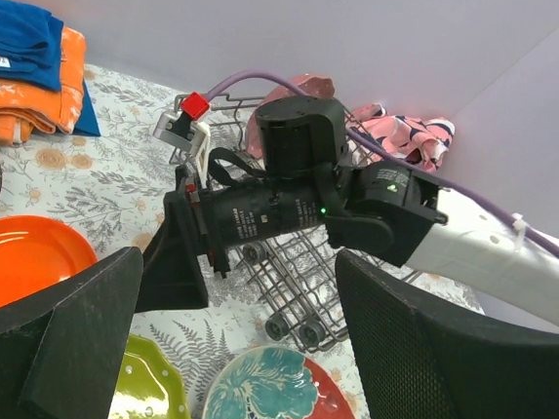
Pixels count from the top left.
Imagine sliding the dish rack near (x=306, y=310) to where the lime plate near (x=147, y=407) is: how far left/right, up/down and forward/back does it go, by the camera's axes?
Left 7.1 in, down 3.3 in, back 3.1 in.

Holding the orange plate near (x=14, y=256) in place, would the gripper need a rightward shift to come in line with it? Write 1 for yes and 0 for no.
0

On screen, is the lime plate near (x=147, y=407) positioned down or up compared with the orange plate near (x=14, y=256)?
Down.

